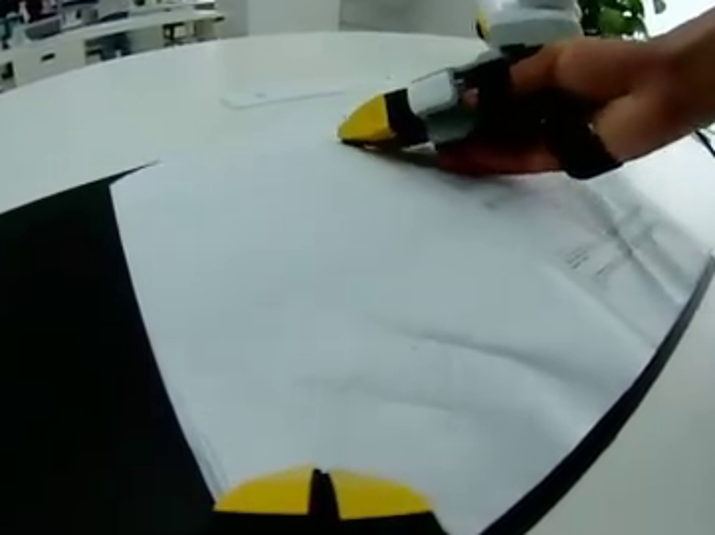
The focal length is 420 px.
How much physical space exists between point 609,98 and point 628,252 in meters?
0.10

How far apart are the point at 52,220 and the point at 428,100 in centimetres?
25.5

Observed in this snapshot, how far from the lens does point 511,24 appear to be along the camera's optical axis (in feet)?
0.71

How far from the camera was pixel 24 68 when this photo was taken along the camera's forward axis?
140.5cm

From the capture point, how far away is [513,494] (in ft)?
0.38

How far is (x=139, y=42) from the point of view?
3.69 meters

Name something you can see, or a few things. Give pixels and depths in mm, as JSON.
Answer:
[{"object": "blank white sheet", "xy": [375, 298], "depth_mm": 183}]

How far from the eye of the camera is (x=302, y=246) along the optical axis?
0.21 m

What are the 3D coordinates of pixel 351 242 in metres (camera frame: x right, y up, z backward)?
(-0.003, 0.013, -0.213)

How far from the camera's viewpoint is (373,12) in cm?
303.4

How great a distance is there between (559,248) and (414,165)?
118 mm

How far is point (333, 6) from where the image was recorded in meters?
2.62

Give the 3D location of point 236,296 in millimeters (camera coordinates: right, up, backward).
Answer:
(-53, -13, -180)

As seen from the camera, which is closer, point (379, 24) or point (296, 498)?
point (296, 498)

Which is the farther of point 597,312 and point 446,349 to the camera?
point 597,312

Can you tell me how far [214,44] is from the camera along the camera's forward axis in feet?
2.65

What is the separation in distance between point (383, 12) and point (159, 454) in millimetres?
3572

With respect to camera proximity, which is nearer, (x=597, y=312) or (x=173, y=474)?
(x=173, y=474)
